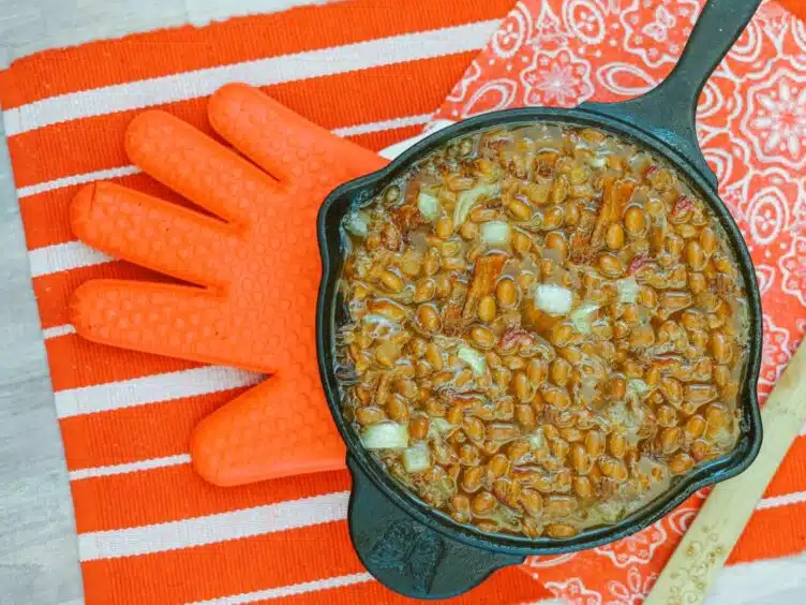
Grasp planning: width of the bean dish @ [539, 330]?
approximately 22.9 cm
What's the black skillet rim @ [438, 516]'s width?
approximately 26.7 cm
